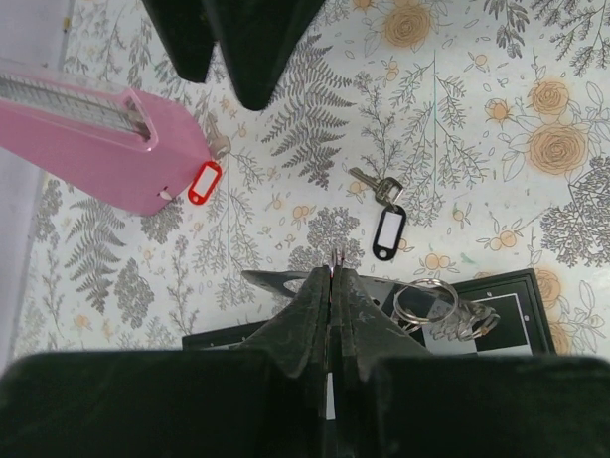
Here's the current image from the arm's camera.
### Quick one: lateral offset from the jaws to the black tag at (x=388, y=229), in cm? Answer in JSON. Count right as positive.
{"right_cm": 4.0}

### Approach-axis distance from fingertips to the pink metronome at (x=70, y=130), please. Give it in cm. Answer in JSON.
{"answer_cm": 19.4}

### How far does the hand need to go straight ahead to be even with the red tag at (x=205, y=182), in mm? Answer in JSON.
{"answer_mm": 234}

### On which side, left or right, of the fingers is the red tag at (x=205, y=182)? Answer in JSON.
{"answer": "left"}

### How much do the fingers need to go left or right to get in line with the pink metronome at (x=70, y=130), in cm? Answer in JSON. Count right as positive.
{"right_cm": -21.8}

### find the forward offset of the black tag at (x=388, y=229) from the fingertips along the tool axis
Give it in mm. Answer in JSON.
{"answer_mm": 147}

